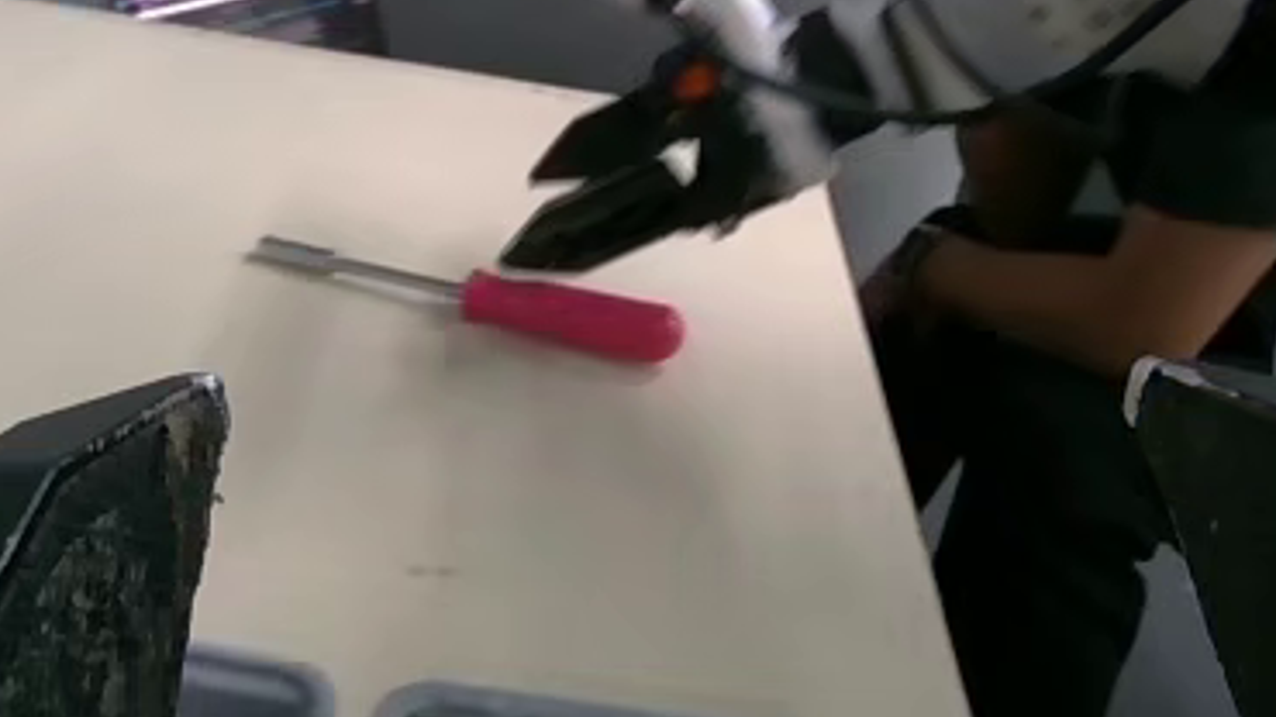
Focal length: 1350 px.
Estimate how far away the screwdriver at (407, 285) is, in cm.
53.0
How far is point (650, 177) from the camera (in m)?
0.472
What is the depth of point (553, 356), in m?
0.496
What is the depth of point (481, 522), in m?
0.406
